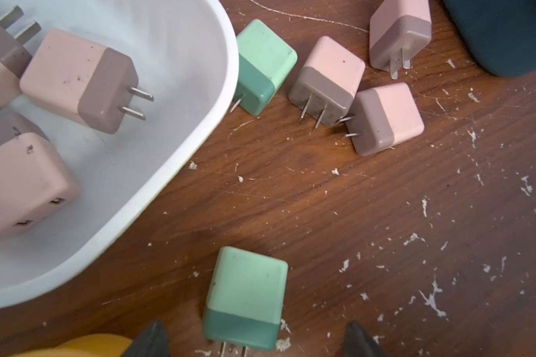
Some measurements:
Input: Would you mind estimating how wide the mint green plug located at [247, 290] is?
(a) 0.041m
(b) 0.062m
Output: (a)
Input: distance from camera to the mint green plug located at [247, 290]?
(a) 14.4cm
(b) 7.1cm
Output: (a)
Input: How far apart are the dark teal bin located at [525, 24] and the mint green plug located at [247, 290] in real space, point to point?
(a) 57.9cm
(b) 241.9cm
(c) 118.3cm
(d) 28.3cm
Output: (d)
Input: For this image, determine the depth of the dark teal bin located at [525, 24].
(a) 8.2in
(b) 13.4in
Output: (a)
